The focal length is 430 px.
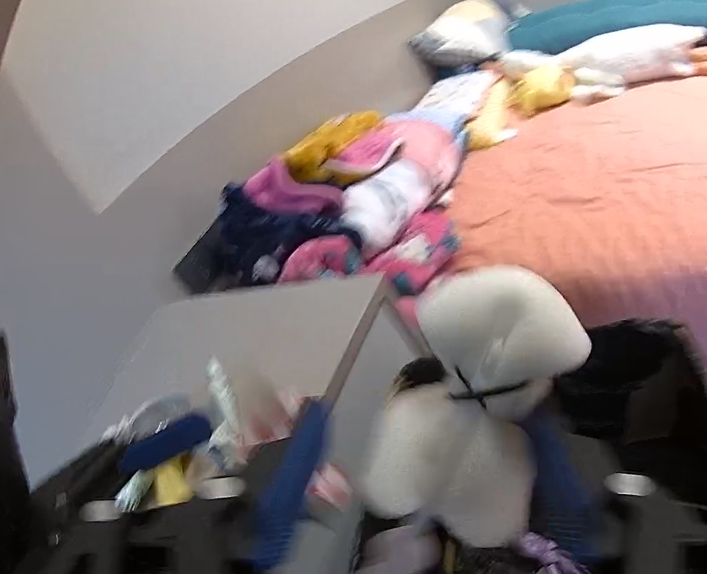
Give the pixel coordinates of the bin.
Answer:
[676, 385]

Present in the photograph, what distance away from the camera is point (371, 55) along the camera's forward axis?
1.353 meters

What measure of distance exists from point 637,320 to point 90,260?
79.6cm

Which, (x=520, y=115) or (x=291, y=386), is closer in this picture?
(x=291, y=386)

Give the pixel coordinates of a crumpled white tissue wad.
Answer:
[482, 426]

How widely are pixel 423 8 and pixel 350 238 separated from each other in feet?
5.309

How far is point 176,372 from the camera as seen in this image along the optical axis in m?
0.558

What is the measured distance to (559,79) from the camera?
114.7 centimetres

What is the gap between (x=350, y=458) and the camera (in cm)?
39.2

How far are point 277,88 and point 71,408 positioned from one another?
86.7 cm

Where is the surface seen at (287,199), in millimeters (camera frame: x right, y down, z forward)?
(-117, -149, 725)

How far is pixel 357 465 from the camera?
1.313 feet

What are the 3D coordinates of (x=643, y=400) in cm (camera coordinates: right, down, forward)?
(31.6, 12.7, 38.1)

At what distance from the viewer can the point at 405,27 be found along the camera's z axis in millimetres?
1561

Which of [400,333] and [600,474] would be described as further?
[400,333]

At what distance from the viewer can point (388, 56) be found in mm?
1433

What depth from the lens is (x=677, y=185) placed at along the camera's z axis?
0.685 meters

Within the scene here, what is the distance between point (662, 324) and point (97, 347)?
806 millimetres

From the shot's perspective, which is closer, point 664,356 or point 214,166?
point 664,356
